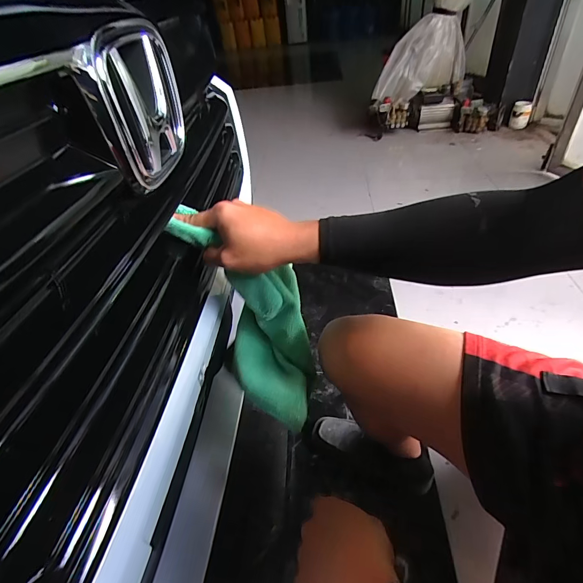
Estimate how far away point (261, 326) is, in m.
0.348
